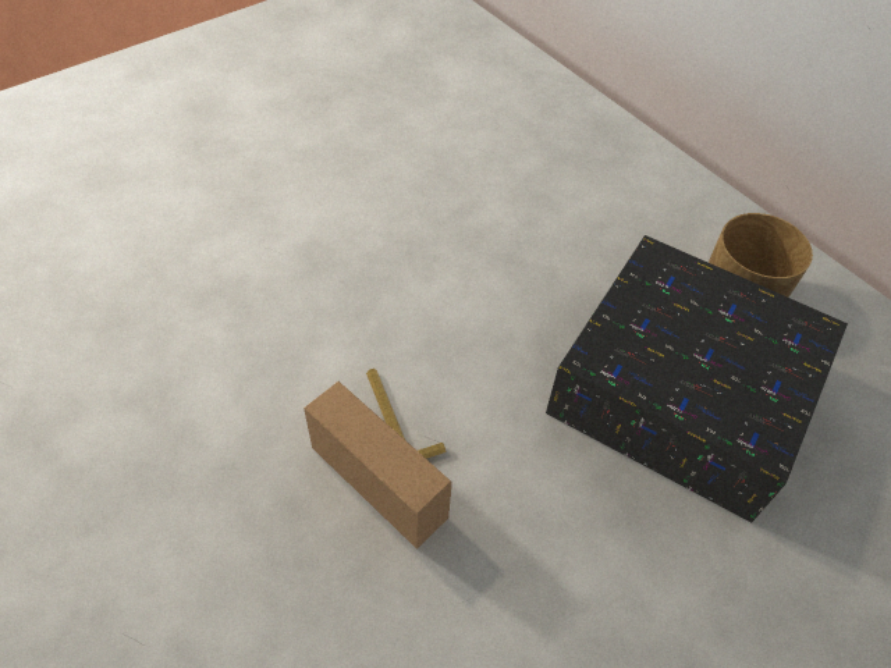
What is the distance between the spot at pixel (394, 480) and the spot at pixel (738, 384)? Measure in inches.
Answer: 9.8 inches.
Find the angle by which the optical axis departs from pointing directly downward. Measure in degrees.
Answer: 37 deg.
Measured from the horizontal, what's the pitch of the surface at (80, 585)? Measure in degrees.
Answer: 0 deg.
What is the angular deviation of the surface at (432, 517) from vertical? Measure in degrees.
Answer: 0 deg.
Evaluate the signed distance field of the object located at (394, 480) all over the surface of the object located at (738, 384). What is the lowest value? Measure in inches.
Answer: 4.5 inches.
